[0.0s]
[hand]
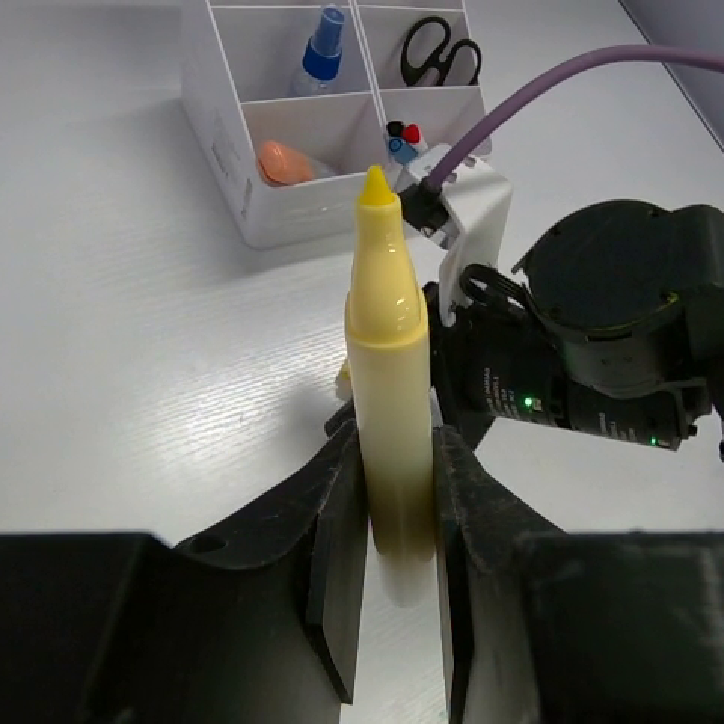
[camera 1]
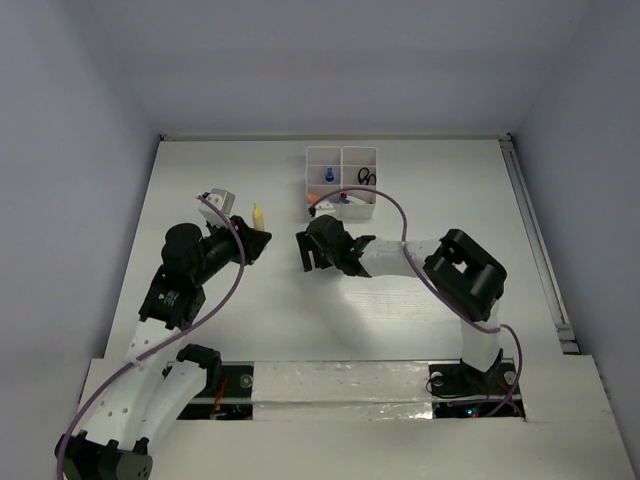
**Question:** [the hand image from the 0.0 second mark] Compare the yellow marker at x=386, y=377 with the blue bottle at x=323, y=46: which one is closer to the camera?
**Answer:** the yellow marker

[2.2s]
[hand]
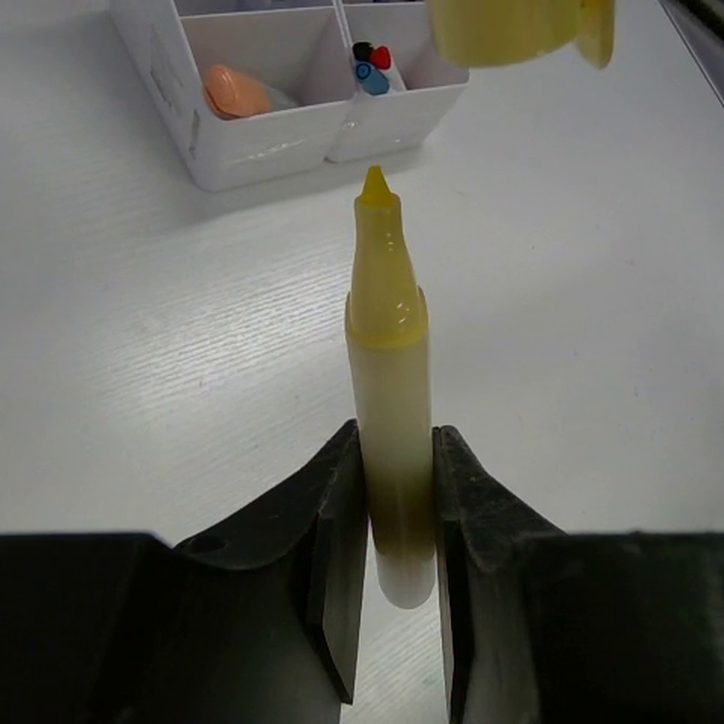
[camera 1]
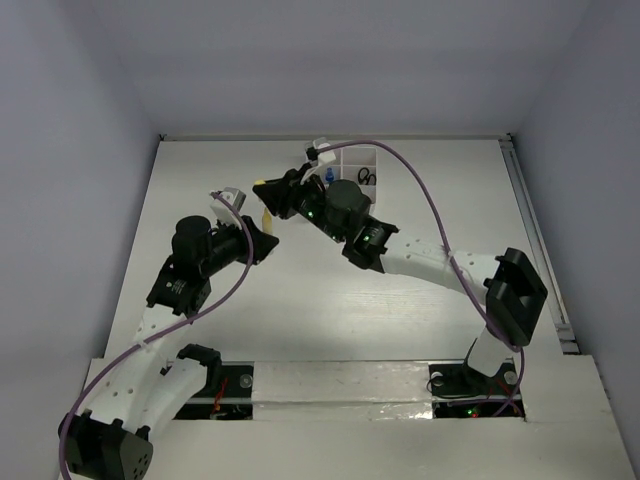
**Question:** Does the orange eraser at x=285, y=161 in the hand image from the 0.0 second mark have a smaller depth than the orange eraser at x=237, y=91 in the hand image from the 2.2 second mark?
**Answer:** nope

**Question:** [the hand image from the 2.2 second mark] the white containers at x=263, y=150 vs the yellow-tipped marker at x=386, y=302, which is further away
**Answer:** the white containers

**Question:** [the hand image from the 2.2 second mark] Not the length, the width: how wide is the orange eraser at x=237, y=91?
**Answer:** 2 centimetres

